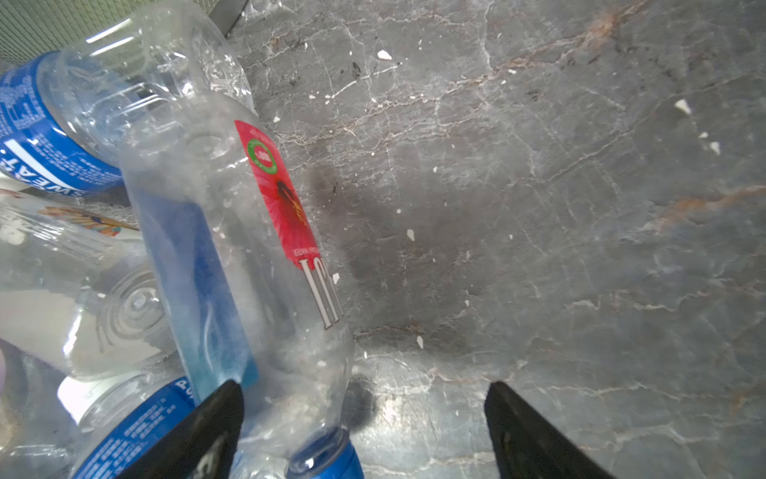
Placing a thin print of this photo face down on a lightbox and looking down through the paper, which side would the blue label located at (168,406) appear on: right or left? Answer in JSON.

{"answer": "right"}

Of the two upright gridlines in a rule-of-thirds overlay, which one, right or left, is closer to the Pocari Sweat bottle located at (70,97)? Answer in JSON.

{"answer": "left"}

